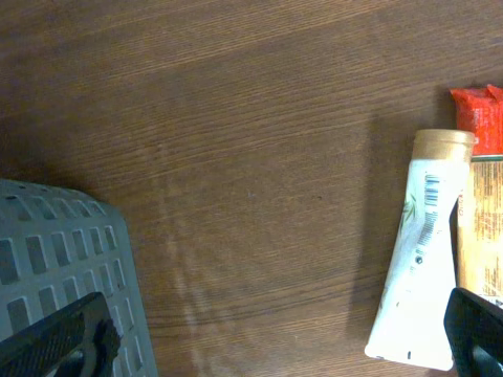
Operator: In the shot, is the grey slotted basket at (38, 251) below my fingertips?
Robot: No.
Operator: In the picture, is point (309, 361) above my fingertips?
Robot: No.
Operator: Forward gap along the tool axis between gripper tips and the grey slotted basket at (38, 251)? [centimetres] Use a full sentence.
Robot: Ignoring sideways offset, the grey slotted basket at (38, 251) is ahead of the fingertips along the approach axis by 10.9 centimetres.
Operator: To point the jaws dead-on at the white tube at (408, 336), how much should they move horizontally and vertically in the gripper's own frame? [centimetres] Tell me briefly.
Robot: Move 11.7 centimetres to the right and 18.4 centimetres down.
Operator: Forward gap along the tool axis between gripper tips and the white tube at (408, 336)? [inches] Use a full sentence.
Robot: In the pointing direction, the distance still to close between the jaws and the white tube at (408, 336) is 5.8 inches.
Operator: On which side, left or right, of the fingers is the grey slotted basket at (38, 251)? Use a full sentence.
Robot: With respect to the fingers, the grey slotted basket at (38, 251) is located on the left.
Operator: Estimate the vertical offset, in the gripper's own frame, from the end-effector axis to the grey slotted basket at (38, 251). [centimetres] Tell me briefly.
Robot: Move 6.2 centimetres down.
